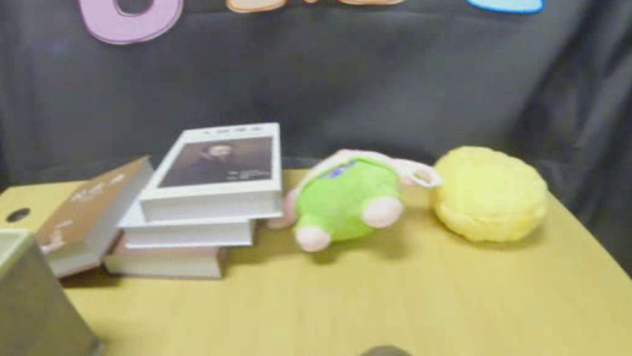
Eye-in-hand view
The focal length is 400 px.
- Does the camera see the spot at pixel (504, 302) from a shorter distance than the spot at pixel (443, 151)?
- yep
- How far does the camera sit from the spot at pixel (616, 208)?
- The spot at pixel (616, 208) lies at roughly 30.7 inches from the camera.
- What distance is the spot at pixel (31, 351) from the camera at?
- Seen from the camera, the spot at pixel (31, 351) lies at a depth of 9.3 inches.
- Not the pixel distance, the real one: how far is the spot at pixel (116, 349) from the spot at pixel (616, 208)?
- The vector from the spot at pixel (116, 349) to the spot at pixel (616, 208) has a length of 41.4 inches.
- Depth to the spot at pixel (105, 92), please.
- The spot at pixel (105, 92) has a depth from the camera of 31.6 inches.
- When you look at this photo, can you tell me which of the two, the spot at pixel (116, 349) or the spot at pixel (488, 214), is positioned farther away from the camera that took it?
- Between the spot at pixel (116, 349) and the spot at pixel (488, 214), the greater distance from the camera belongs to the spot at pixel (488, 214).
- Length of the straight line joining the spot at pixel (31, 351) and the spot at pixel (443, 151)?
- The segment joining the spot at pixel (31, 351) and the spot at pixel (443, 151) has a length of 32.0 inches.
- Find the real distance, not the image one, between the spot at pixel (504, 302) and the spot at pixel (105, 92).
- In the real scene, the spot at pixel (504, 302) and the spot at pixel (105, 92) are separated by 34.8 inches, point to point.
